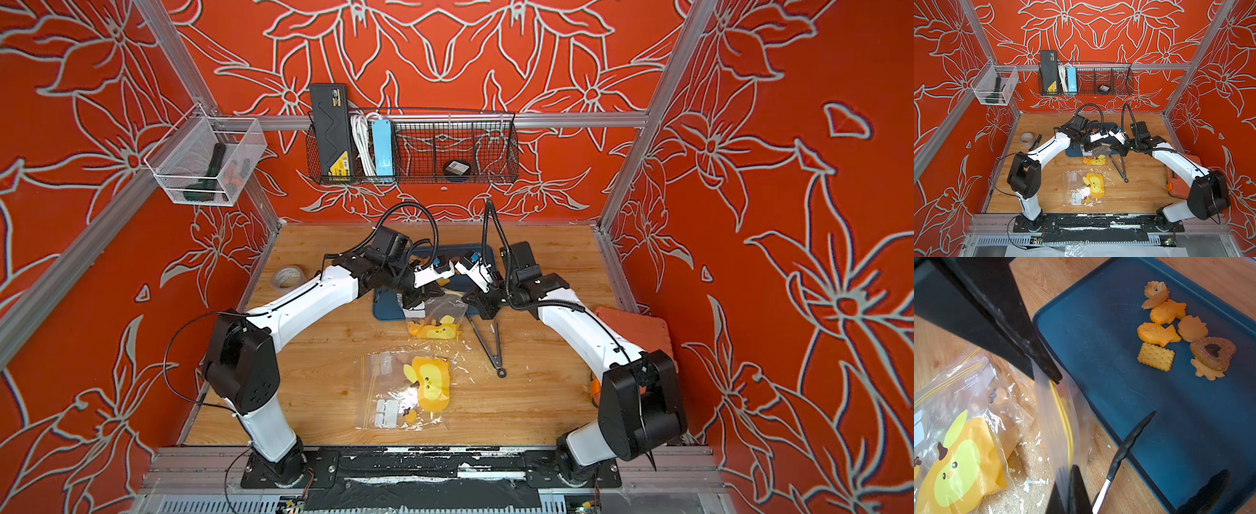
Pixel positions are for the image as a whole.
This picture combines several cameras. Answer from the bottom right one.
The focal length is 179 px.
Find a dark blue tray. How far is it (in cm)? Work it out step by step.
Position in the image: (1137, 412)
Edges: (1111, 437), (1238, 310)
Size in the image = sqrt((1238 - 1111)**2 + (437 - 310)**2) = 180 px
True size ~ 27.6 cm
Depth = focal length * true size / size in the image = 179 * 27.6 / 180 = 27.4 cm
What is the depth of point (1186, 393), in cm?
25.6
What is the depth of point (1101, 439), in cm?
25.6
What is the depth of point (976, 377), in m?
0.323
